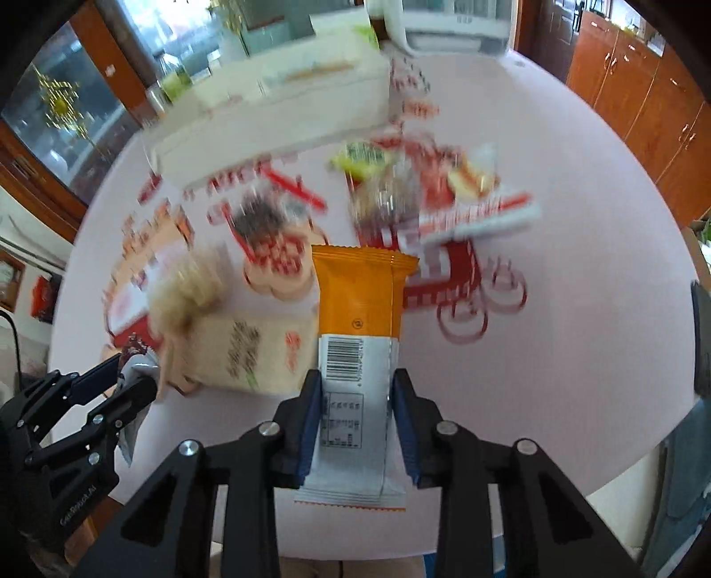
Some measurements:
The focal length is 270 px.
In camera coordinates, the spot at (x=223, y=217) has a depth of 26.3 cm.
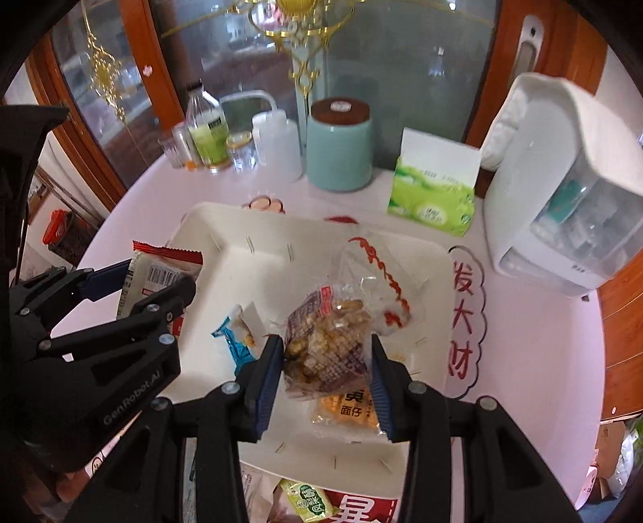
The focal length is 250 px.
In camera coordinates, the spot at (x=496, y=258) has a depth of 28.7 cm.
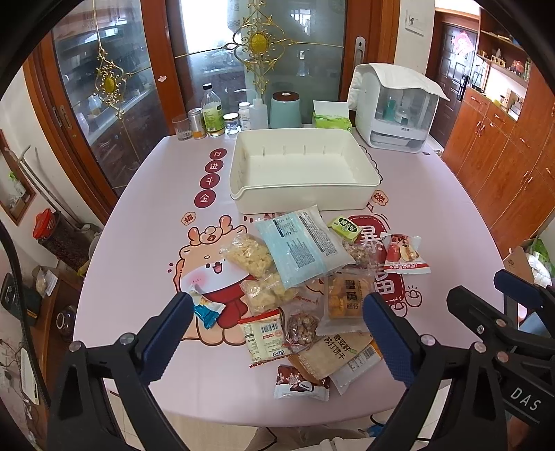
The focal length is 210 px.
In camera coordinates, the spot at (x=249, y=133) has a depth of 53.6 cm.
